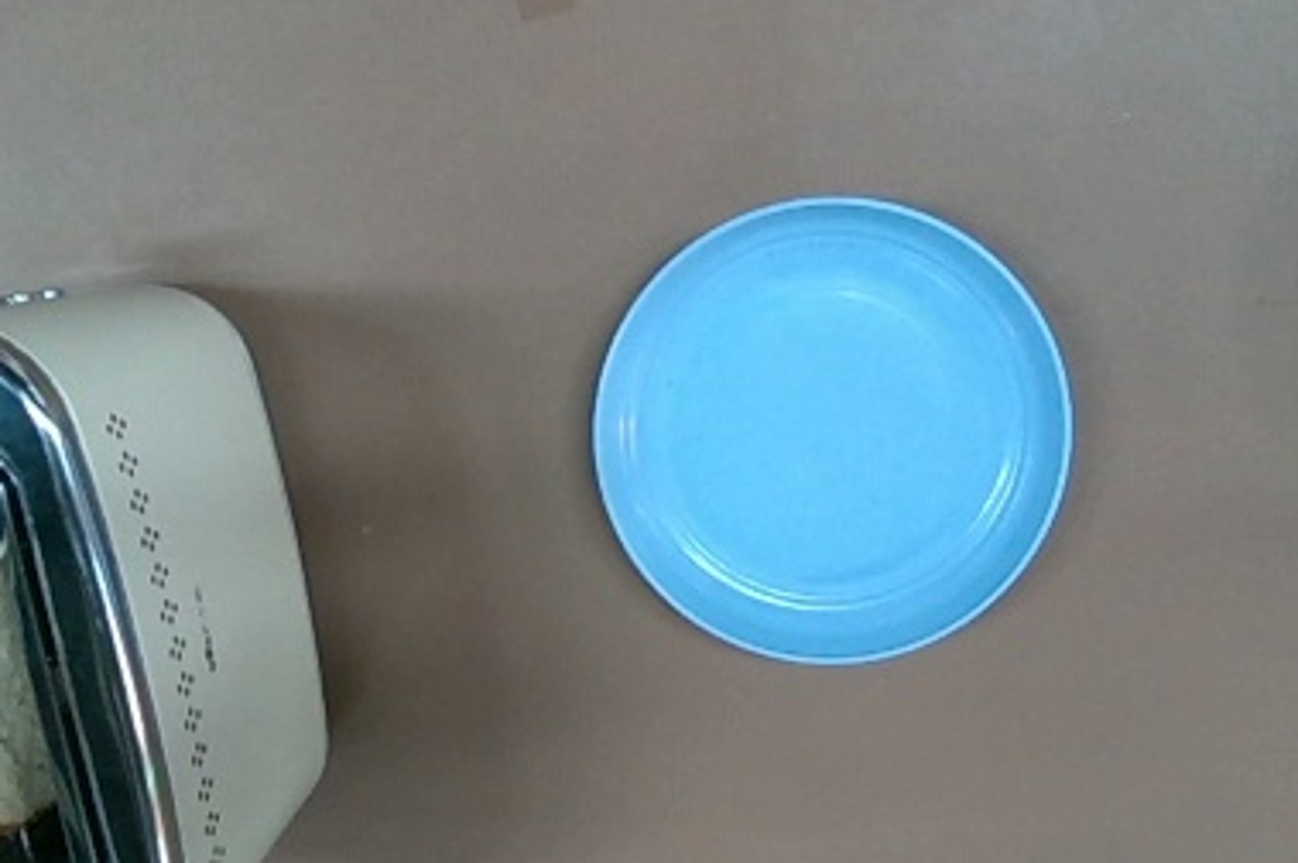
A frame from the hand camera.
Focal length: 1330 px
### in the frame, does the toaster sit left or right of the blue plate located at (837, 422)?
Left

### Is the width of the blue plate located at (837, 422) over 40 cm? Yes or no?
No

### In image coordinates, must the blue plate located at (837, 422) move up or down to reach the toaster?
Down

